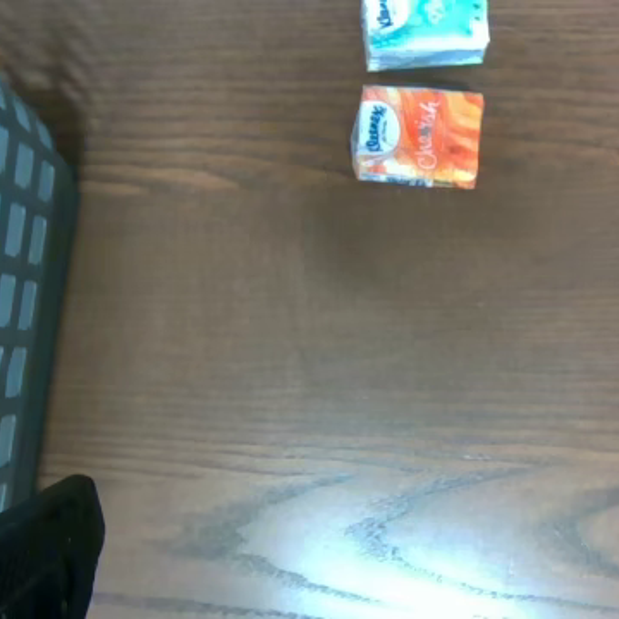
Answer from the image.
Seen through the back of a slide of this image, which side holds the teal pack located at x=422, y=33, left or right?
left

If this photo were flipped horizontally, which side would the teal pack located at x=422, y=33 be on, left or right?
left

